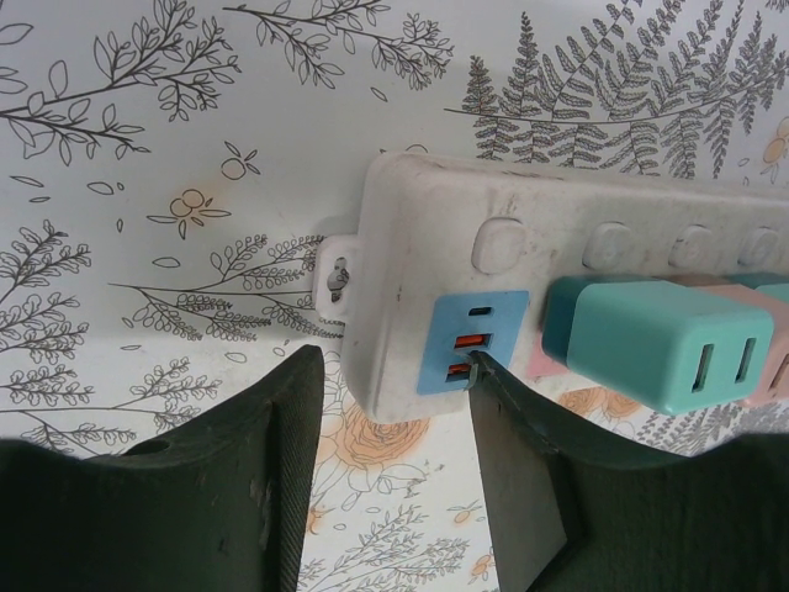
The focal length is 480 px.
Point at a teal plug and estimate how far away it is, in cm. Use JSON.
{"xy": [678, 348], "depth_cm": 11.2}
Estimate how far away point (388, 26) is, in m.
0.124
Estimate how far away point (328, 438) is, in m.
0.181
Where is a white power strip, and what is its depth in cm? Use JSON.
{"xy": [448, 225], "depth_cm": 12.2}
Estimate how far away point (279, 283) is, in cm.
14.4
